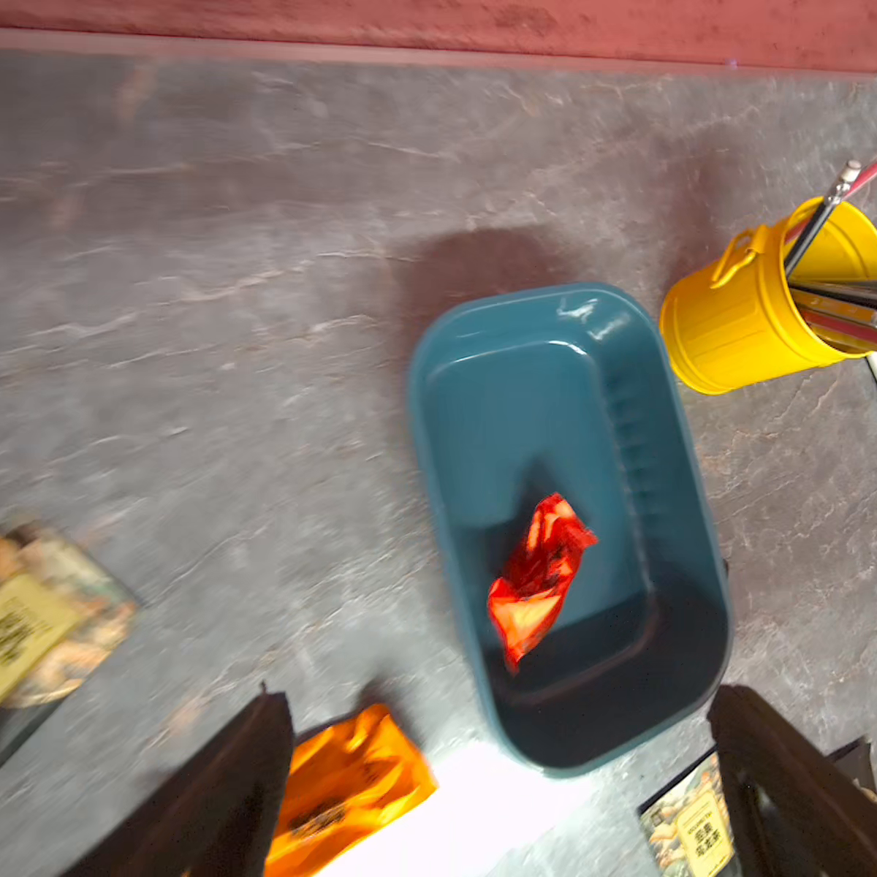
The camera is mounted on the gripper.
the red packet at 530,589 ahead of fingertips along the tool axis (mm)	159
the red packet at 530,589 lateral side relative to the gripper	right
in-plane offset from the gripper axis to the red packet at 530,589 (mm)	right 17, down 120
